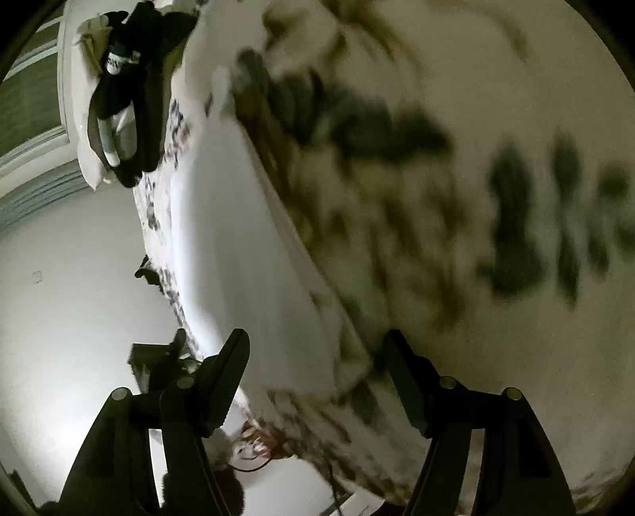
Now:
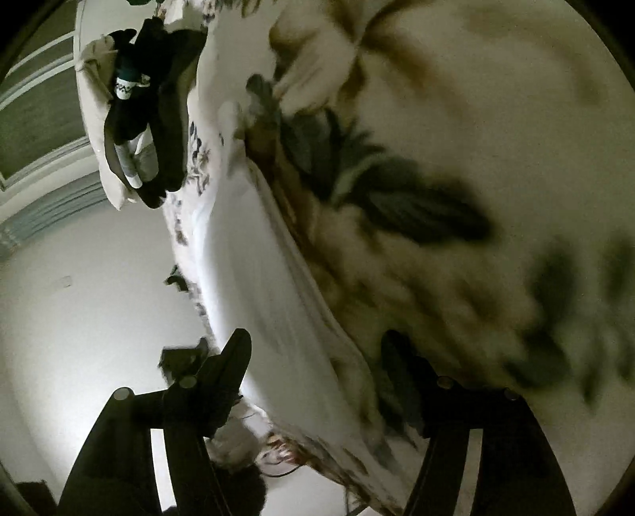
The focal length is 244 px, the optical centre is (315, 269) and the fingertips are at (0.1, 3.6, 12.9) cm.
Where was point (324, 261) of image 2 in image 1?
[301, 202]
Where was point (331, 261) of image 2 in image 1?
[308, 200]
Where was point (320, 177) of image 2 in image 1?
[302, 127]
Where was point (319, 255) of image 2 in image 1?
[297, 197]
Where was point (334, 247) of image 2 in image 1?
[312, 186]
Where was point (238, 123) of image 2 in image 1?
[231, 83]
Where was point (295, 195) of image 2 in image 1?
[277, 145]
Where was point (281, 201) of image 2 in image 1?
[263, 153]
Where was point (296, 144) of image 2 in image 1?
[280, 103]
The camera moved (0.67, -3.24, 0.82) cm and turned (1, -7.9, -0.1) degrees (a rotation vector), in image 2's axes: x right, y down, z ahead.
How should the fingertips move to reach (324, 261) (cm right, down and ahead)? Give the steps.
Match in image 1: (301, 202)
Lens distortion: small
Without the rotation = (301, 202) rotated by (-1, 7.9, 0.1) degrees = (335, 206)
Parallax in y = 206 − 261 = -55 px
Pixels from centre = 206 − 269 = -63 px
Depth = (focal length × move down − pixels from centre × move ahead) ÷ parallax = (244 × (-3.24) − (-63) × 0.82) ÷ (-55) = (-790.56 − (-51.66)) ÷ (-55) = -738.9 ÷ (-55) = 13.4 cm
Right of the camera = (x − centre x) × depth ÷ focal length = (324 − 315) × 13.4 ÷ 244 = 0.5 cm
Down from the camera = (y − centre y) × depth ÷ focal length = (261 − 269) × 13.4 ÷ 244 = -0.4 cm
Offset = (right, down, depth) − fingertips = (0.5, -0.4, 13.4) − (0.1, 3.6, 12.9) = (0.4, -4.0, 0.5) cm
Would closing now pinch that exact spot? no
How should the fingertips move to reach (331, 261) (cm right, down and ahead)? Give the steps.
Match in image 1: (308, 200)
Lens distortion: small
Without the rotation = (308, 200) rotated by (-1, 7.9, 0.1) degrees = (342, 204)
Parallax in y = 204 − 261 = -57 px
Pixels from centre = 204 − 269 = -65 px
Depth = (focal length × move down − pixels from centre × move ahead) ÷ parallax = (244 × (-3.24) − (-65) × 0.82) ÷ (-57) = (-790.56 − (-53.3)) ÷ (-57) = -737.26 ÷ (-57) = 12.9 cm
Right of the camera = (x − centre x) × depth ÷ focal length = (331 − 315) × 12.9 ÷ 244 = 0.8 cm
Down from the camera = (y − centre y) × depth ÷ focal length = (261 − 269) × 12.9 ÷ 244 = -0.4 cm
Offset = (right, down, depth) − fingertips = (0.8, -0.4, 12.9) − (0.1, 3.6, 12.9) = (0.7, -4.0, 0.0) cm
Would closing now pinch that exact spot? no
